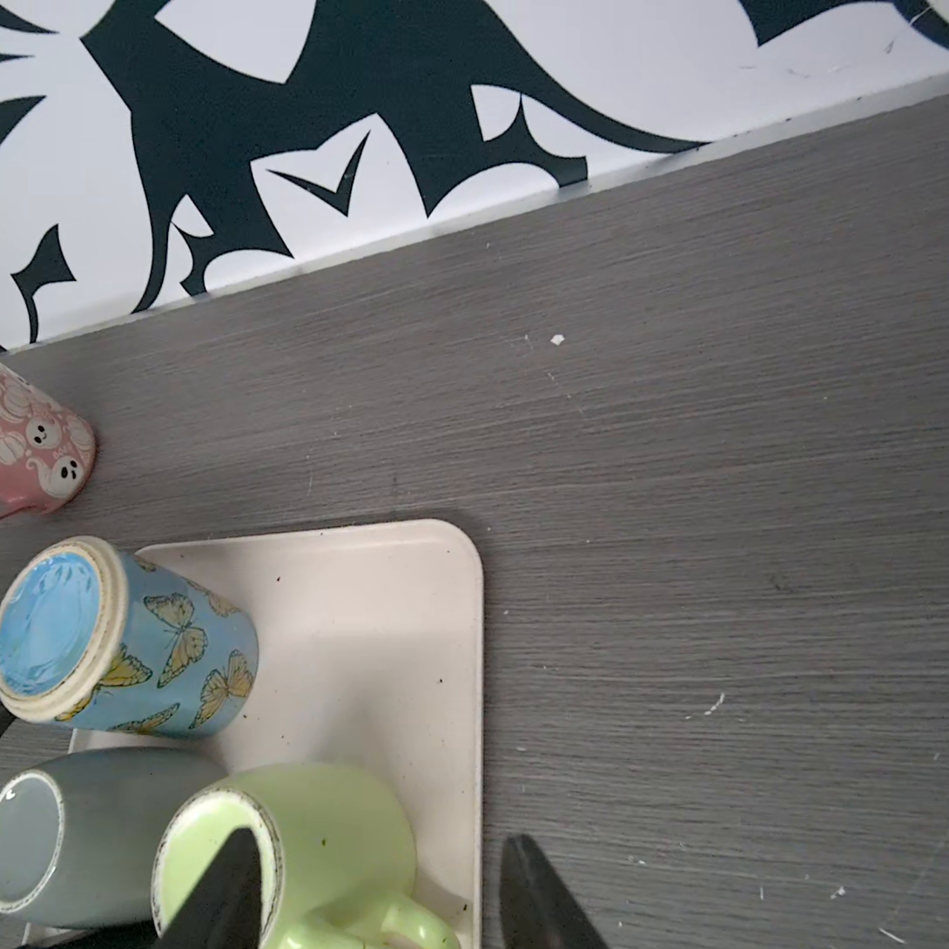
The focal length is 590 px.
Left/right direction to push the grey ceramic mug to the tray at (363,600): right.
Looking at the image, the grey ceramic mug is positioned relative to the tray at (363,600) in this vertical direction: down.
